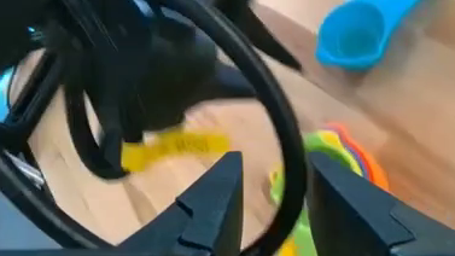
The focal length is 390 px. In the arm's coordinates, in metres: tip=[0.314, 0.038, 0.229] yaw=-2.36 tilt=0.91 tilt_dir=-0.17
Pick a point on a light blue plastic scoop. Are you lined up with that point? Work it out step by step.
Light blue plastic scoop: pixel (375, 11)
Going straight down, the gripper lands at: (448, 213)
Error right in the picture ≈ -0.028 m
Error up in the picture ≈ 0.171 m
Picture right, in the arm's axes = (cos(yaw), sin(yaw)) = (cos(-2.36), sin(-2.36)) = (-0.710, -0.704)
Picture up, in the arm's axes = (-sin(yaw), cos(yaw)) = (0.704, -0.710)
Move = error right × picture right + error up × picture up = -0.028 × (-0.710, -0.704) + 0.171 × (0.704, -0.710) = (0.140, -0.102) m
Target = tip + move = (0.314, 0.038) + (0.140, -0.102) = (0.454, -0.064) m
Length of the move = √(0.140² + (-0.102)²) = 0.173 m
Lined up (within 0.02 m)? 0.173 ≥ 0.02, so no
